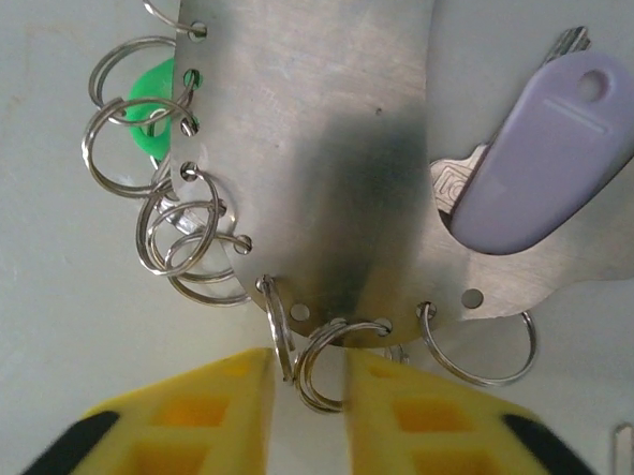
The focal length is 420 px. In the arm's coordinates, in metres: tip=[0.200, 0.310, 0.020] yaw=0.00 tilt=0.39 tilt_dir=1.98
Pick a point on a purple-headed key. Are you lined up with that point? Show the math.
Purple-headed key: at (560, 139)
Spot straight below the gripper: (308, 368)
Error right in the image ≈ 0.050 m
Error up in the image ≈ 0.050 m
Image right, in the arm's axes = (cos(yaw), sin(yaw)) = (cos(0.00), sin(0.00)) = (1.000, 0.000)
Image up, in the arm's axes = (-sin(yaw), cos(yaw)) = (0.000, 1.000)
Move = error right × image right + error up × image up = 0.050 × (1.000, 0.000) + 0.050 × (0.000, 1.000) = (0.050, 0.050) m
Goal = tip + move = (0.200, 0.310) + (0.050, 0.050) = (0.250, 0.360) m
Distance to move = √(0.050² + 0.050²) = 0.071 m
Lined up (within 0.02 m)? 0.071 ≥ 0.02, so no
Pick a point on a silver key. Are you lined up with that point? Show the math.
Silver key: at (451, 174)
Spot straight below the gripper: (308, 368)
Error right in the image ≈ 0.029 m
Error up in the image ≈ 0.043 m
Image right, in the arm's axes = (cos(yaw), sin(yaw)) = (cos(0.00), sin(0.00)) = (1.000, 0.000)
Image up, in the arm's axes = (-sin(yaw), cos(yaw)) = (0.000, 1.000)
Move = error right × image right + error up × image up = 0.029 × (1.000, 0.000) + 0.043 × (0.000, 1.000) = (0.029, 0.043) m
Goal = tip + move = (0.200, 0.310) + (0.029, 0.043) = (0.229, 0.353) m
Distance to move = √(0.029² + 0.043²) = 0.052 m
Lined up (within 0.02 m)? 0.052 ≥ 0.02, so no
